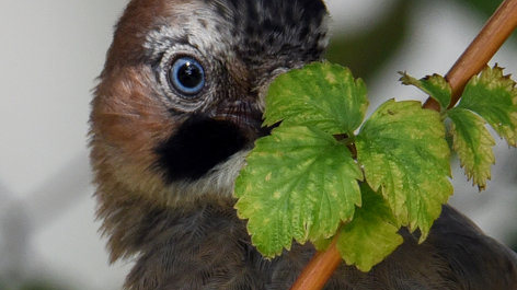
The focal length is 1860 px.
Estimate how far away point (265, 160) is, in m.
0.413
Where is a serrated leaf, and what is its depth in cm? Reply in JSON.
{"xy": [406, 161], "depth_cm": 40.8}
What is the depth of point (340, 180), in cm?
40.8
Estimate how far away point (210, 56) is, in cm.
56.8
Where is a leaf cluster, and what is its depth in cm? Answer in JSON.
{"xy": [367, 158], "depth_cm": 40.9}
